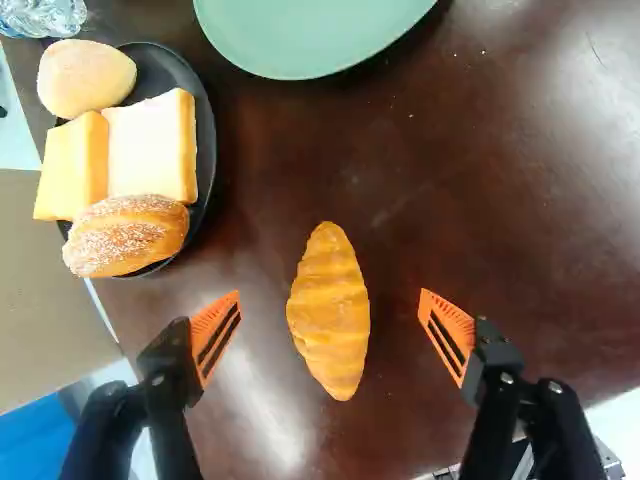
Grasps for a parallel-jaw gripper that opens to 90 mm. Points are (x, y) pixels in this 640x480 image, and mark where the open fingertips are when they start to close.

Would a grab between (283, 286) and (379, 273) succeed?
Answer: Yes

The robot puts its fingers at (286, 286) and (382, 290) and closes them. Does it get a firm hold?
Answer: Yes

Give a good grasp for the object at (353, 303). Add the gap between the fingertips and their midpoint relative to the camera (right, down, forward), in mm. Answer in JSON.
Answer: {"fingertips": [[290, 284], [383, 303]], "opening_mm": 81, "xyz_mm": [5, 38, 200]}

